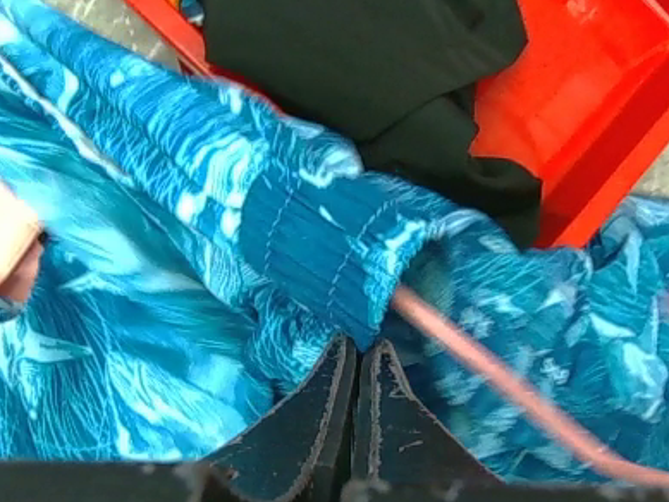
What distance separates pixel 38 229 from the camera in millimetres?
345

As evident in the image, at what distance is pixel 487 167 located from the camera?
35.1cm

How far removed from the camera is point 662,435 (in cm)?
37.9

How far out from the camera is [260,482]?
0.072 metres

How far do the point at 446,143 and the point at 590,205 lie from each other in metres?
0.089

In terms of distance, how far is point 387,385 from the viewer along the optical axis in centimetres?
10.8

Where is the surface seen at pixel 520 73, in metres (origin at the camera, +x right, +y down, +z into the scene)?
(0.120, -0.115, 0.429)

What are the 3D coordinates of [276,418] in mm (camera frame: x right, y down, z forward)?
(-8, 24, 95)

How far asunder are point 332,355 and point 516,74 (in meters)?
0.351

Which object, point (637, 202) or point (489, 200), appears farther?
point (637, 202)

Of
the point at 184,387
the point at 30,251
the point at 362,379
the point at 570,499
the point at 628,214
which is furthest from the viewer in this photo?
the point at 628,214

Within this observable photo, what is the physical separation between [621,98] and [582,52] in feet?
0.133

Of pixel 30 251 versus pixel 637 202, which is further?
pixel 637 202

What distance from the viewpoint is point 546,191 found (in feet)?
1.366

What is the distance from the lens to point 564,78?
43.3 cm

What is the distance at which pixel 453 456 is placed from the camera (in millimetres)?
80

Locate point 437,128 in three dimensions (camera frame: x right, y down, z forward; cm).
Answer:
(4.9, -5.8, 32.0)

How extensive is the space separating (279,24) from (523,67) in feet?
0.615

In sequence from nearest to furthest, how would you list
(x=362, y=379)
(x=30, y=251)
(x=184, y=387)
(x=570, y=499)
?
(x=570, y=499), (x=362, y=379), (x=184, y=387), (x=30, y=251)

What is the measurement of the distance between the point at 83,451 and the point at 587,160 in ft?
1.064

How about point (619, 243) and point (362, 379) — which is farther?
point (619, 243)

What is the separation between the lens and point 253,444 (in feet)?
0.282

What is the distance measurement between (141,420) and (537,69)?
32.4cm
